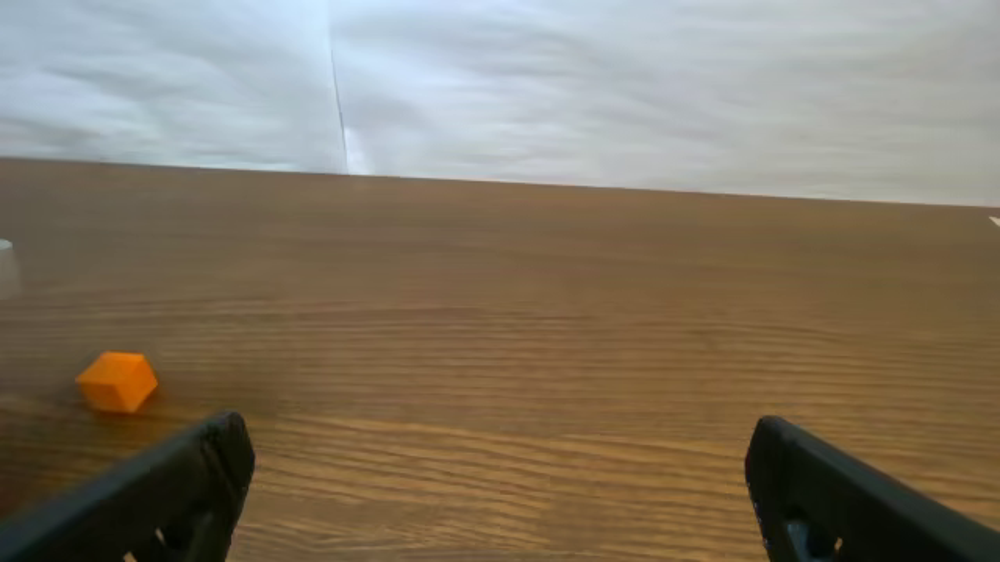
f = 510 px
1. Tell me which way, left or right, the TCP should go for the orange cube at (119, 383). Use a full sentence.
To bring the tool in line with the orange cube at (119, 383), nudge it left.
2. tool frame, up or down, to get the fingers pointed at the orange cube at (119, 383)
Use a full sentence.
In the gripper frame, the vertical direction toward the orange cube at (119, 383) is down.
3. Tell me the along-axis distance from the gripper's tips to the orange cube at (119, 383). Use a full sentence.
To be level with the orange cube at (119, 383), the gripper must still advance 0.169 metres.
